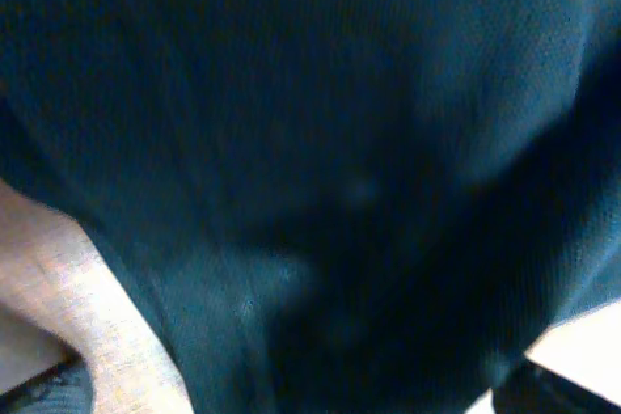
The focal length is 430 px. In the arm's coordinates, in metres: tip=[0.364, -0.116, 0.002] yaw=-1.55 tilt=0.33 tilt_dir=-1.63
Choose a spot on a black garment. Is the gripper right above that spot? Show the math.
Black garment: pixel (371, 176)
Going straight down, the gripper lands at: (274, 348)
Gap right in the image ≈ 0.022 m
Gap up in the image ≈ 0.042 m
Image right, in the arm's axes = (cos(yaw), sin(yaw)) = (cos(-1.55), sin(-1.55)) = (0.021, -1.000)
Image up, in the arm's axes = (-sin(yaw), cos(yaw)) = (1.000, 0.021)
Move = gap right · image right + gap up · image up = 0.022 · (0.021, -1.000) + 0.042 · (1.000, 0.021) = (0.042, -0.021) m
Target = tip + move = (0.364, -0.116) + (0.042, -0.021) = (0.406, -0.137) m
Length of the move = √(0.042² + (-0.021)²) = 0.047 m
Lined up (within 0.02 m)? 0.047 ≥ 0.02, so no
